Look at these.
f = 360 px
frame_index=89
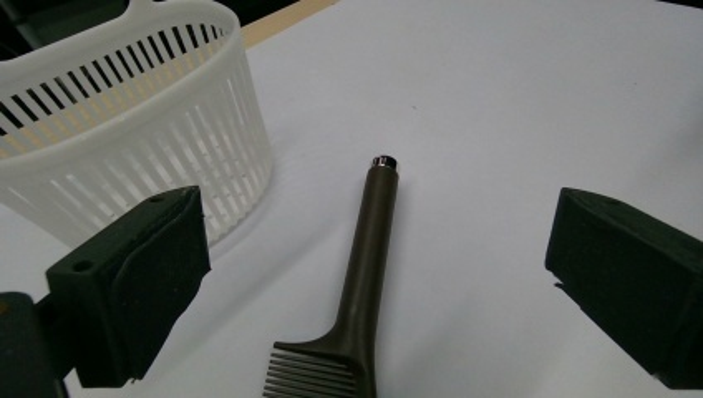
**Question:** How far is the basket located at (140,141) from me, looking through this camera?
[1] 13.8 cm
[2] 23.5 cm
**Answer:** 1

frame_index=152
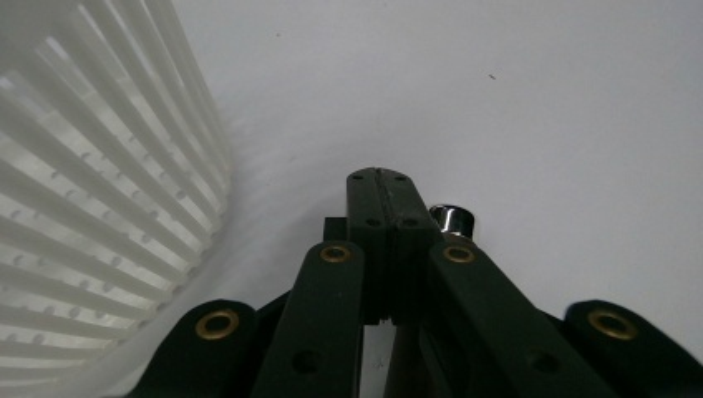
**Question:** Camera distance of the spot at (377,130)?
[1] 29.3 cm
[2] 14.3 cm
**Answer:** 2

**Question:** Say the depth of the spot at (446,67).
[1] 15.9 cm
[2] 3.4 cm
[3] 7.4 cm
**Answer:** 1

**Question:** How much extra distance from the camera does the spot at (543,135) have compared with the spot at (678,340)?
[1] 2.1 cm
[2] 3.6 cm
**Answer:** 2

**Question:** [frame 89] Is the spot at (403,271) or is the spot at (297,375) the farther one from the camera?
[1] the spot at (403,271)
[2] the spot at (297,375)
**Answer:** 1

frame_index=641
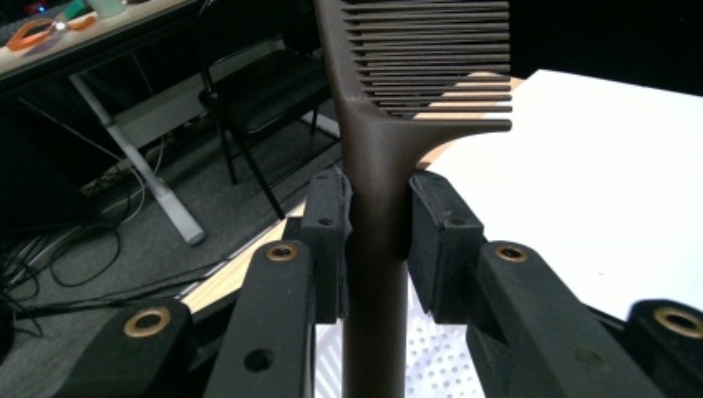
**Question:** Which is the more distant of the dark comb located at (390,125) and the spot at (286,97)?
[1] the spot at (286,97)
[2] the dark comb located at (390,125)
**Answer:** 1

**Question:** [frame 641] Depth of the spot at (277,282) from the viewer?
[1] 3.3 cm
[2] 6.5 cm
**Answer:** 2

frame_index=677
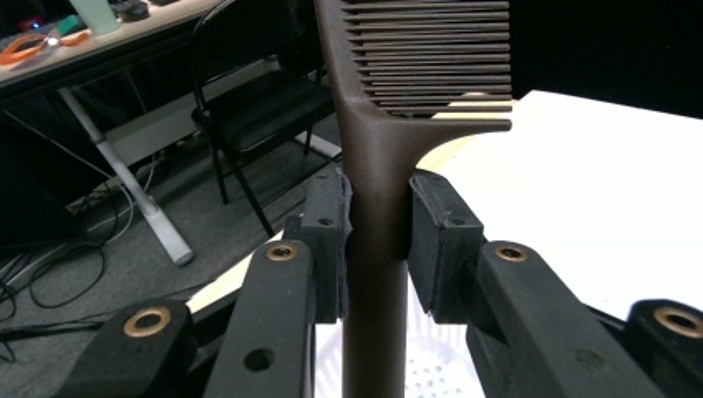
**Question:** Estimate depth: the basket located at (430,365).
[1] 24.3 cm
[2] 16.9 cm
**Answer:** 1

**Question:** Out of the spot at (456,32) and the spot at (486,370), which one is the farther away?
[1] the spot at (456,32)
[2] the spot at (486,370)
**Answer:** 1

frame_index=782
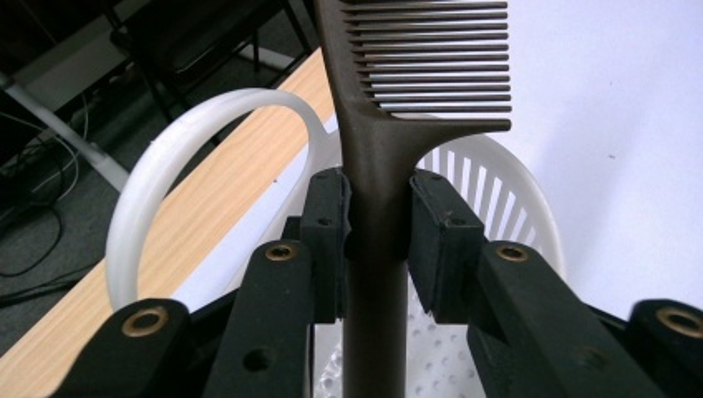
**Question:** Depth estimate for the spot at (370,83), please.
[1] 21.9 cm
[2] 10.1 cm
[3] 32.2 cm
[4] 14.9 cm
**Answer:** 2

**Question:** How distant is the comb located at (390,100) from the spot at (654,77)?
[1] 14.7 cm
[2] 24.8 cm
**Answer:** 2

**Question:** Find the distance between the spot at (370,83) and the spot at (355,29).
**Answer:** 1.5 cm

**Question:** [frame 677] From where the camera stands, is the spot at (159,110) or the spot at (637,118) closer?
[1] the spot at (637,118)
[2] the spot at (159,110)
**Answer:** 1

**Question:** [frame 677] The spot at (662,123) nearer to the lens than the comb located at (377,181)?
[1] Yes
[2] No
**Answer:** 2

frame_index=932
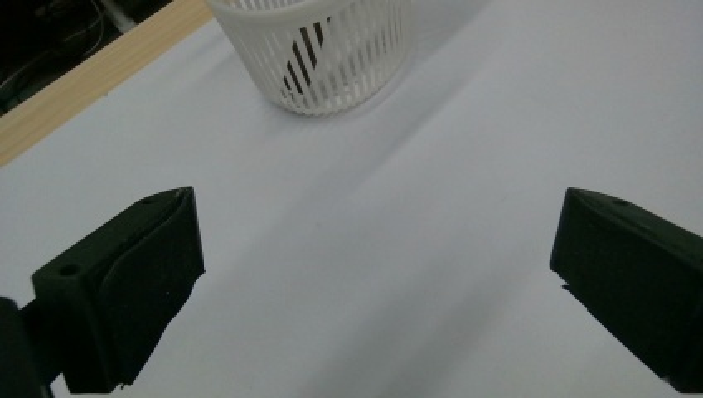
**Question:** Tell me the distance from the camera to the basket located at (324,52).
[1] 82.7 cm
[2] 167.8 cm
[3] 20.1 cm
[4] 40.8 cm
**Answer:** 3

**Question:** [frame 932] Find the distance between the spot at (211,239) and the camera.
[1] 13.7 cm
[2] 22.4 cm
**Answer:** 2

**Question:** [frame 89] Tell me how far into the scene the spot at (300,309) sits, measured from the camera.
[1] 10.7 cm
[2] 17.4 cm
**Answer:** 2

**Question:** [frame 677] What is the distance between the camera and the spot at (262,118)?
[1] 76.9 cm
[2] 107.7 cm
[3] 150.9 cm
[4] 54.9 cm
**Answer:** 2

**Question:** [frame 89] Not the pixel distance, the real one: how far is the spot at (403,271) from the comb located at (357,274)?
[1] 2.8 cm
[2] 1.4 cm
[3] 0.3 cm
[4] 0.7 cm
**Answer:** 1

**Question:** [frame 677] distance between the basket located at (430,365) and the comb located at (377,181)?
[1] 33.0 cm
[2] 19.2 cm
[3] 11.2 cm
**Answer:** 2

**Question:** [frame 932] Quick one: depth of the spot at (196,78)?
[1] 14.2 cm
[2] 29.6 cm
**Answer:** 2

